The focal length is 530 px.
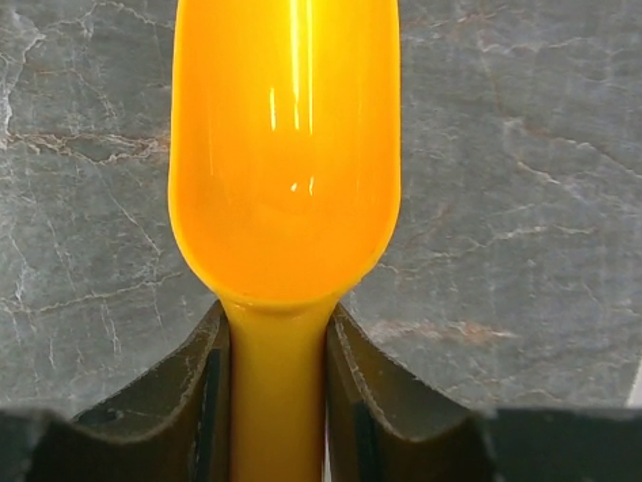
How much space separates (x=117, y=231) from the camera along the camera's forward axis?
0.671ft

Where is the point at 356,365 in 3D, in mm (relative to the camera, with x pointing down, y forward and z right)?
(23, 100, 6)

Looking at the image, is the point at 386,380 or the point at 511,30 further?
the point at 511,30

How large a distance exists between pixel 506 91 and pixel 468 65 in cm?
2.3

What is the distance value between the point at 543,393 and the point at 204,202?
223 millimetres

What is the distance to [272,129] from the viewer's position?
0.126 metres

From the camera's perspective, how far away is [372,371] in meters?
0.096

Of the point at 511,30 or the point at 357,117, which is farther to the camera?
the point at 511,30

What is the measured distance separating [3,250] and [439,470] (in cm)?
19.6

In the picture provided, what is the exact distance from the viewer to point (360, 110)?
131 millimetres

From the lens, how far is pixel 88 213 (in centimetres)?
20.1

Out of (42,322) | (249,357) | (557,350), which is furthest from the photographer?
(557,350)

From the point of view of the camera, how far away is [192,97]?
5.09 inches

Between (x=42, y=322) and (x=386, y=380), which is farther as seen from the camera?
(x=42, y=322)

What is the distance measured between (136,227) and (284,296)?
0.107 m

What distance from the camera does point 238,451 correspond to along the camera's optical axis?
12.4 centimetres

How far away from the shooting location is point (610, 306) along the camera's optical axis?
0.286 meters

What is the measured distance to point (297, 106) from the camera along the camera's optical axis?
12.6 centimetres

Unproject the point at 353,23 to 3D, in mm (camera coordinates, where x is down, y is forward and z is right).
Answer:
(-53, 131, 8)

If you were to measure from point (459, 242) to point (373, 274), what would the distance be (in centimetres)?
4.5

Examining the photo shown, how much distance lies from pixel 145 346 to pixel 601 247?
9.04 inches

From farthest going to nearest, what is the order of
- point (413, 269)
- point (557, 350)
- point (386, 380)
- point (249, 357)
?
point (557, 350), point (413, 269), point (249, 357), point (386, 380)

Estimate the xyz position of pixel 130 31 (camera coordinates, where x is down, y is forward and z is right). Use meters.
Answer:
(-0.081, 0.200, -0.073)
